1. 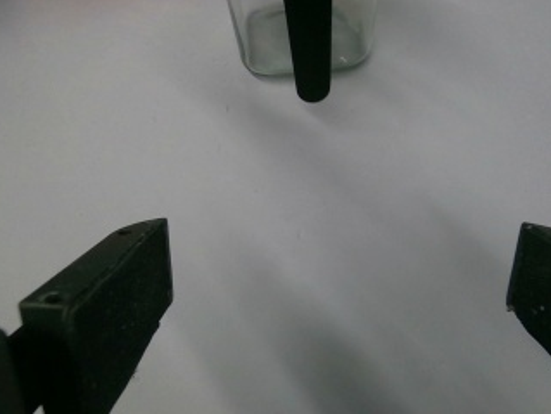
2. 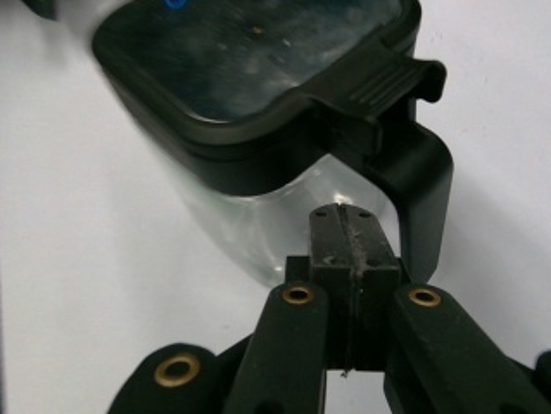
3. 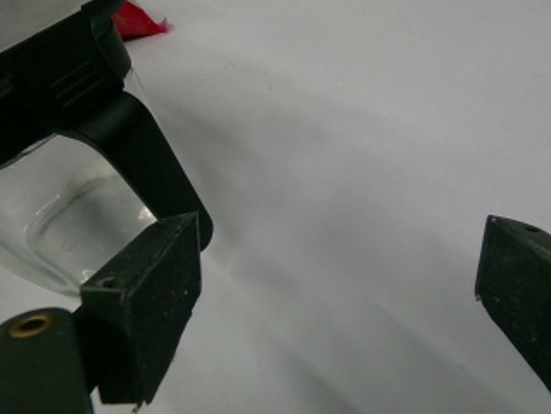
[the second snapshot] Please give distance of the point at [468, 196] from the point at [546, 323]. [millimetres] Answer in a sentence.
distance from the point at [468, 196] to the point at [546, 323] is roughly 57 mm
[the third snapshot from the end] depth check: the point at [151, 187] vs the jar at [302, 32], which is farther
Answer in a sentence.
Given the point at [151, 187] and the jar at [302, 32], the farther one from the lens is the point at [151, 187].
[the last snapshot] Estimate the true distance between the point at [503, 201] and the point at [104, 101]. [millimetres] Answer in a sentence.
Going straight from the point at [503, 201] to the point at [104, 101] covers 153 mm.
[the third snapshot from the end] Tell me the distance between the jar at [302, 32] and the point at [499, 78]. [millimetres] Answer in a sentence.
A straight line from the jar at [302, 32] to the point at [499, 78] would be 117 mm long.
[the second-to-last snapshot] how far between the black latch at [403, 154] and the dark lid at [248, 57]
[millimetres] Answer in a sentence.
The segment joining the black latch at [403, 154] and the dark lid at [248, 57] has a length of 44 mm.
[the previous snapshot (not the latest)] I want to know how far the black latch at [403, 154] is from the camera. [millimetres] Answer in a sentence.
The range from the camera to the black latch at [403, 154] is 86 mm.
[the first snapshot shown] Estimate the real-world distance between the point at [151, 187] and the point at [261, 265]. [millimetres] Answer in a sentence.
The real-world distance between the point at [151, 187] and the point at [261, 265] is approximately 66 mm.
